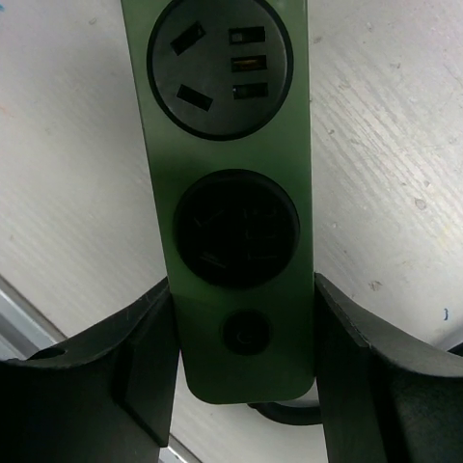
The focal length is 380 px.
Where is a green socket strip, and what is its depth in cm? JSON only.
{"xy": [221, 65], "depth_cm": 9.6}
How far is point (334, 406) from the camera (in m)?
0.10
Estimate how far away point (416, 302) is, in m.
0.15
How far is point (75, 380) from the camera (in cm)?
5.6
